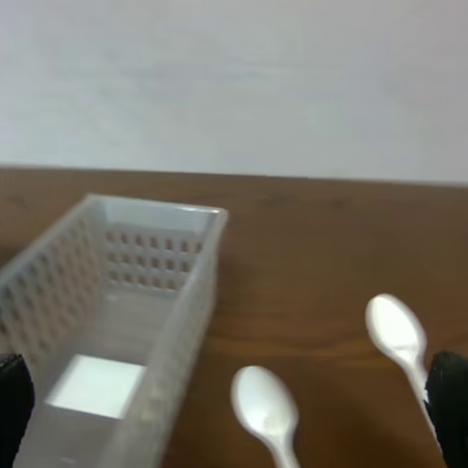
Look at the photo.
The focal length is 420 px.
(1) Should the TCP slide left or right to align with the white spoon at column 260, row 398? Tell me briefly.
Solution: My answer: right.
(2) Left or right of the gripper: the white basket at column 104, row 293? Tell me briefly.
Solution: Easy: left.
(3) Which vertical way does the arm shift, in its camera's picture, to aim straight at the white spoon at column 260, row 398? Tell me briefly.
Solution: Down from the camera's view.
(4) Guess how far the white basket is from the lens. Tell me briefly.
Solution: About 378 mm.
